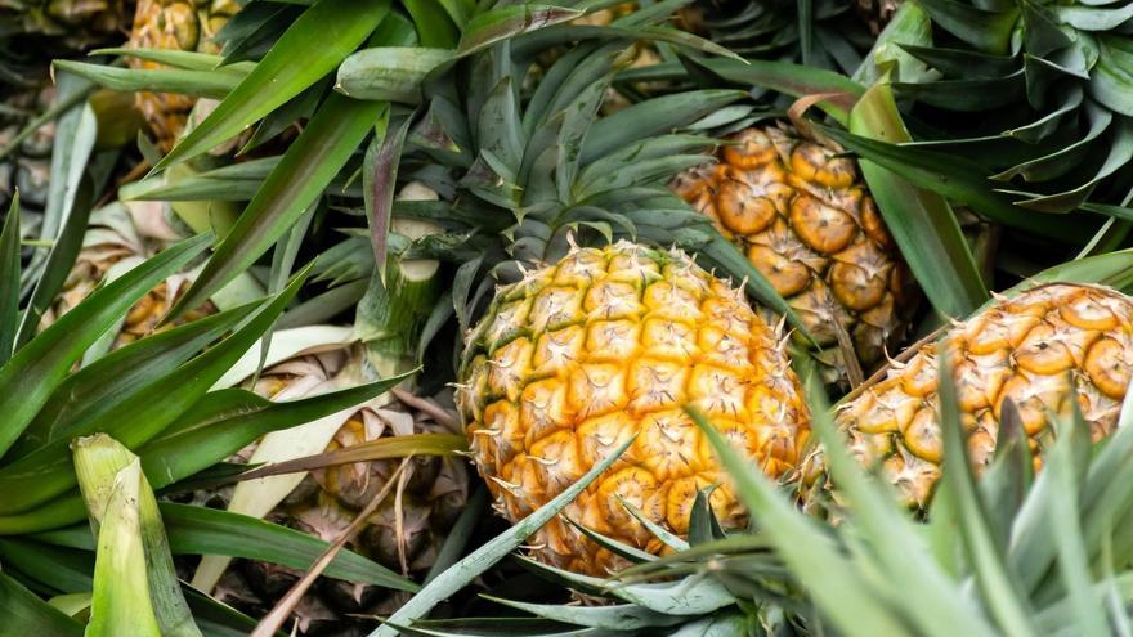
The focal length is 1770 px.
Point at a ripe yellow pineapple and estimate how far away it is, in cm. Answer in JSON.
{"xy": [622, 389], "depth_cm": 63.0}
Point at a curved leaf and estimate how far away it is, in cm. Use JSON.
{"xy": [919, 216], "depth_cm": 70.2}
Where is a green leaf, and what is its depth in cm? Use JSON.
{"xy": [240, 426], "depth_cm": 62.1}
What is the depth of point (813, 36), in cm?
78.3
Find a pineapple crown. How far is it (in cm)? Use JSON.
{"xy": [563, 156], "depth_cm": 66.9}
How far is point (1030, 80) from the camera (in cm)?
66.0
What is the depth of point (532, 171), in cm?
67.8
